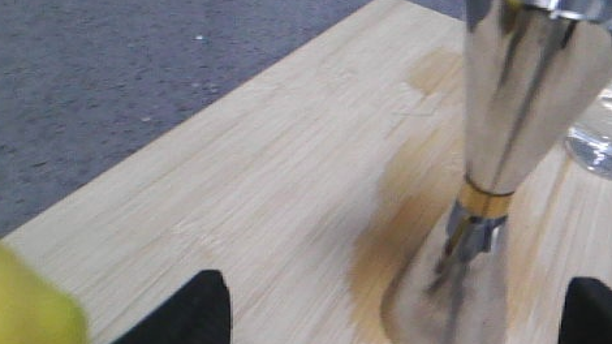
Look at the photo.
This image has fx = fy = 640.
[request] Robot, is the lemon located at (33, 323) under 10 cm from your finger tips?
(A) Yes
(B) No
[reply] (A) Yes
